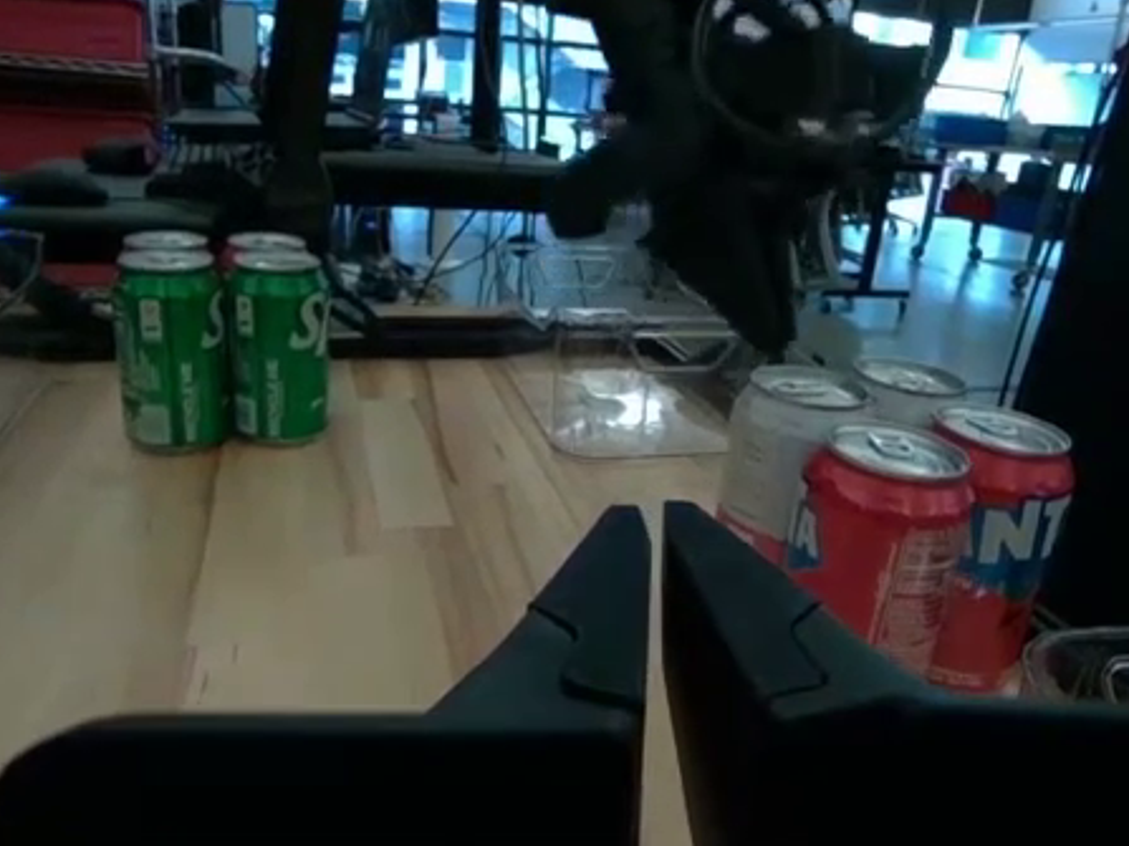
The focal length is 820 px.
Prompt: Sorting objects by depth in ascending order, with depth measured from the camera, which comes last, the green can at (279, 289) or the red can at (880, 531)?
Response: the green can

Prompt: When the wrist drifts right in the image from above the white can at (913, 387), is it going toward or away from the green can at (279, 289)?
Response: away from

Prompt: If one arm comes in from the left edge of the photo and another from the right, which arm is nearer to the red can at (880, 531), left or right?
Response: right

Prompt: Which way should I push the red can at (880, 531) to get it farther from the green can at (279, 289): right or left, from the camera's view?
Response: right

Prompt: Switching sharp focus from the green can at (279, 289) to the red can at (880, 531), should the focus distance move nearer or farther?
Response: nearer

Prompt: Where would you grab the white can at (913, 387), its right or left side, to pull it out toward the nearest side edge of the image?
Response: right

